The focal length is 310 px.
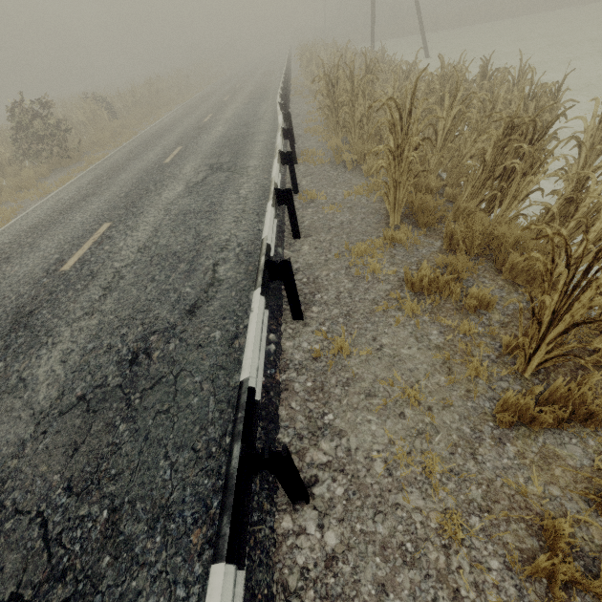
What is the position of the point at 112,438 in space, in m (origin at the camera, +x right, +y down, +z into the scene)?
(-1.75, 1.27, 2.84)

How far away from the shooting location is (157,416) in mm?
2955

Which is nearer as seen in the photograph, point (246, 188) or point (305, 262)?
point (305, 262)

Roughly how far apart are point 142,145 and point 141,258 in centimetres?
998

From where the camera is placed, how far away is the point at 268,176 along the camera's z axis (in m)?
7.61

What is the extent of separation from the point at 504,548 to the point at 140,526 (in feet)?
8.37

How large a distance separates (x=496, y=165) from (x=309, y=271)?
10.7 ft

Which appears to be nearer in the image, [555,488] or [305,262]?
[555,488]

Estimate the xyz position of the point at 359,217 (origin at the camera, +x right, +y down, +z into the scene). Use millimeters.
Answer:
(1092, -1550, 5661)

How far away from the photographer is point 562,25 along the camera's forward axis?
2539cm

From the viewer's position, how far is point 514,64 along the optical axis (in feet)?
56.1

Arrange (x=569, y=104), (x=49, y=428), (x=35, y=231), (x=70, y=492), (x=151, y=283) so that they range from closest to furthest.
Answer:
(x=70, y=492), (x=49, y=428), (x=151, y=283), (x=35, y=231), (x=569, y=104)

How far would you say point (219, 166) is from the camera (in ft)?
28.3

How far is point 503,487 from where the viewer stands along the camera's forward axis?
2.26 metres

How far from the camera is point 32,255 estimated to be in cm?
611

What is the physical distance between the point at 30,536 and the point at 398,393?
3142 millimetres

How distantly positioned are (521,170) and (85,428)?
6112mm

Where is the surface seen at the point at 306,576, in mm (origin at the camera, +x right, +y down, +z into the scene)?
(36, 1854, 2051)

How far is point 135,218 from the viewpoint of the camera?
667 cm

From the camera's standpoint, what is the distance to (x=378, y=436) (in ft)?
8.80

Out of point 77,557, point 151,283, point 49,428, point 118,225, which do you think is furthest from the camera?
point 118,225

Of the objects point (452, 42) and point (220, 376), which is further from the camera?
point (452, 42)
